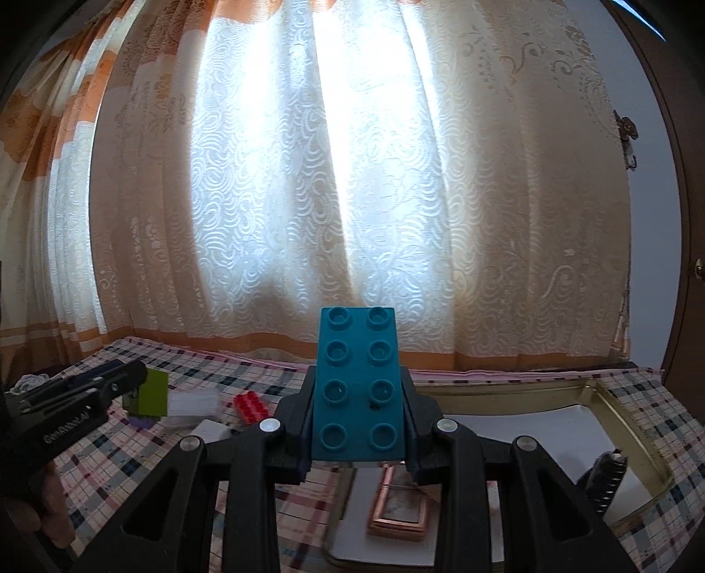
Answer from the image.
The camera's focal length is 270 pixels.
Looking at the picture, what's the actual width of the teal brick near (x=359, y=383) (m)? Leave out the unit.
0.031

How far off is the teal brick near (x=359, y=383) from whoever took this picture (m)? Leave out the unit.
0.093

